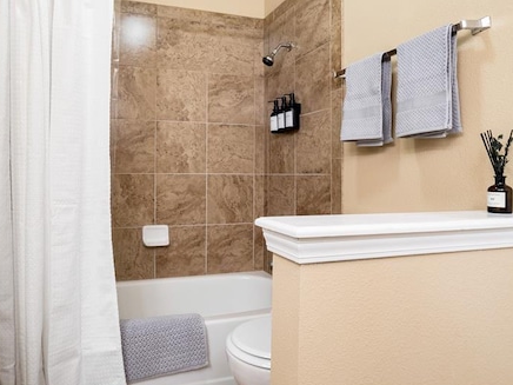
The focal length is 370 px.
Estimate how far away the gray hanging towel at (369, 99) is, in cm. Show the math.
Opposite edges: (367, 56), (366, 145)
Actual span ≈ 36.6 cm
Span in pixels = sqrt((367 - 366)^2 + (145 - 56)^2) = 89 px
Distance = focal length * actual span / span in pixels = 370 * 36.6 / 89 = 152.2 cm
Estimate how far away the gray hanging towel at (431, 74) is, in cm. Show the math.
Opposite edges: (428, 31), (428, 137)
Actual span ≈ 35.8 cm
Span in pixels = 137 - 31 = 106 px
Distance = focal length * actual span / span in pixels = 370 * 35.8 / 106 = 125.0 cm
